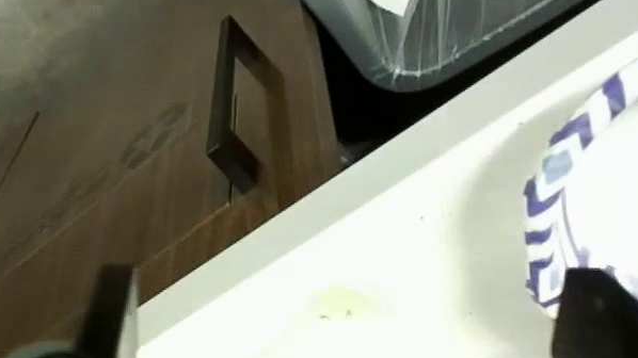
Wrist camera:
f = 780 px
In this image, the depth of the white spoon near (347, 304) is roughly 37 cm.
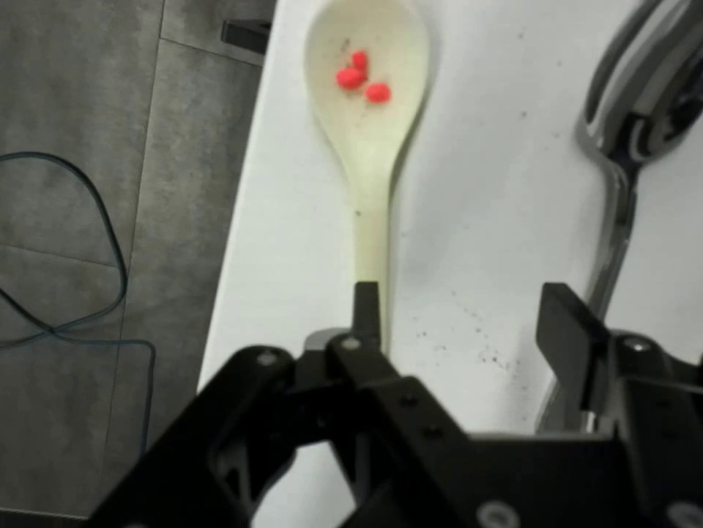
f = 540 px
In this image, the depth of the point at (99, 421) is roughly 126 cm.
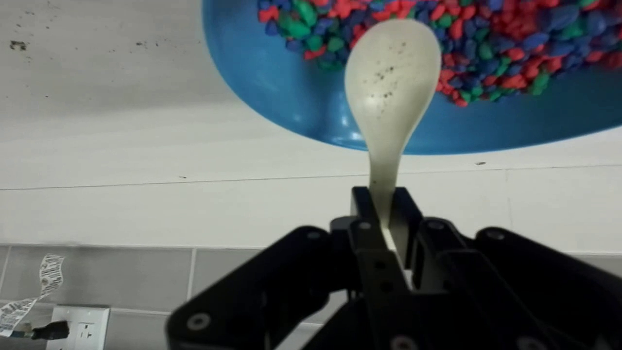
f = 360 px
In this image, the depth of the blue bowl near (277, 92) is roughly 15 cm.
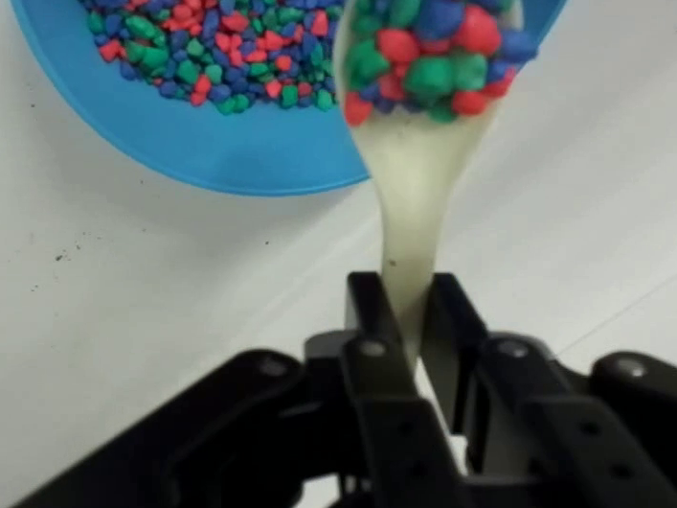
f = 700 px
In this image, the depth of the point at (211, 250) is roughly 35 cm.
